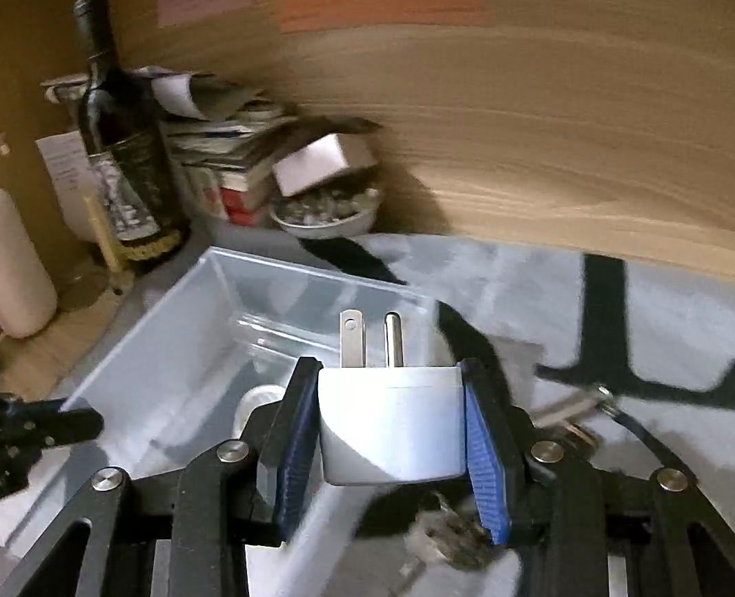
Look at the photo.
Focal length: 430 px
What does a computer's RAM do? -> It temporarily holds the data and programs the computer is using so they can be reached quickly.
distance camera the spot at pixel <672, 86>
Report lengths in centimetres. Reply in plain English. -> In this image, the depth of the spot at pixel <672, 86> is roughly 25.5 cm.
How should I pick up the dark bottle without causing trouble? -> Grip it firmly around its body and lift it straight up, keeping clear of the things beside it.
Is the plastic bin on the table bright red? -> No, it's clear.
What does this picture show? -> A black gripper with blue pads holds a small white plug over a cloth-covered surface, with a clear plastic bin, a dark bottle and a stack of papers behind it.
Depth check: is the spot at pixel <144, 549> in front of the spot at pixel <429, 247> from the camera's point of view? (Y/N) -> Y.
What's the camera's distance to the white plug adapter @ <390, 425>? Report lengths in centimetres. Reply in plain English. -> From the viewpoint of this photo, the white plug adapter @ <390, 425> is 10.7 cm away.
